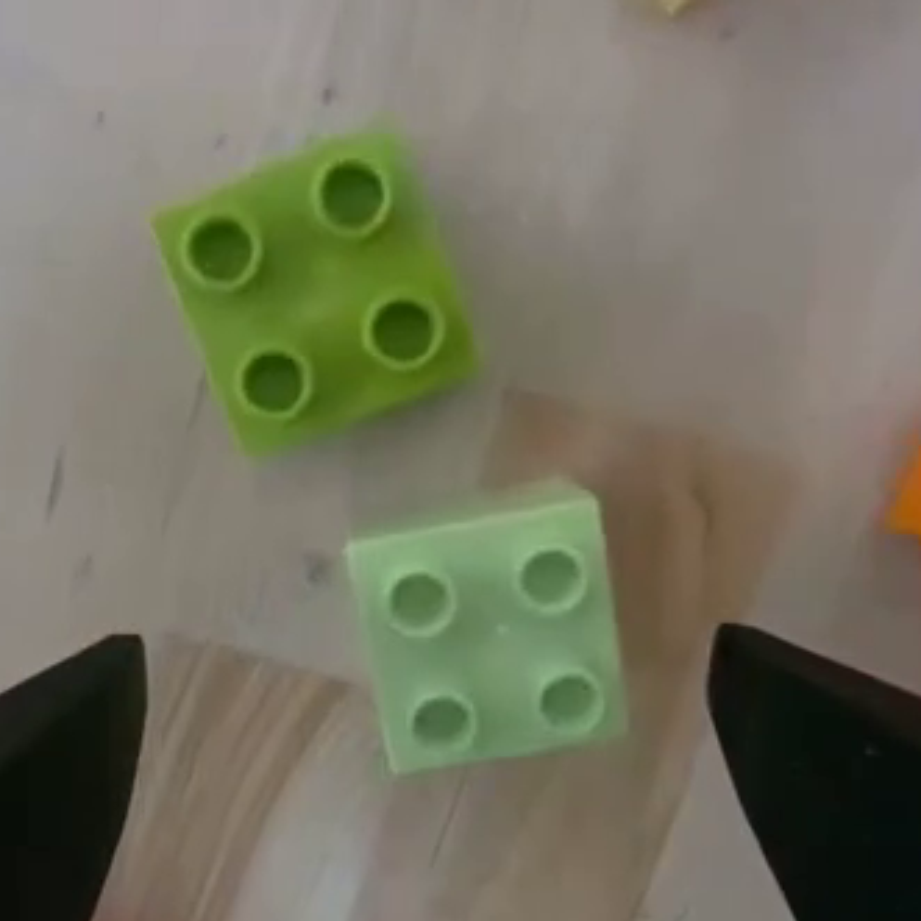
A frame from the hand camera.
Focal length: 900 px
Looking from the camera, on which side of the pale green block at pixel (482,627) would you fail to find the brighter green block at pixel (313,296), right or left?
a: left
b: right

b

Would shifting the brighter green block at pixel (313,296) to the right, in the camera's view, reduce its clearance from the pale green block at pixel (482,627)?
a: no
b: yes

b

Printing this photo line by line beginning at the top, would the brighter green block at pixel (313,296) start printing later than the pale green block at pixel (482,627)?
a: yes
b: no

b

